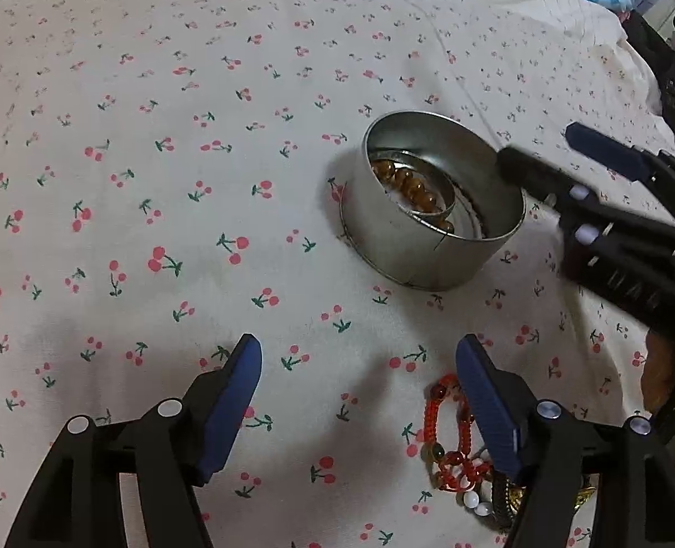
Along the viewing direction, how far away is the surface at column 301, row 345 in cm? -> 15.2cm or so.
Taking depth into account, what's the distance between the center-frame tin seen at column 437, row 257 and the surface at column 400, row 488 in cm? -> Best guess: 11.5cm.
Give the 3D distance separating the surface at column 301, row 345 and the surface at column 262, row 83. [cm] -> The distance is about 18.6cm.
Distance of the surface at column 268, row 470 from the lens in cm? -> It's 13.2cm away.
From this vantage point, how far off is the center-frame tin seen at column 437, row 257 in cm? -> Close to 16.2cm.
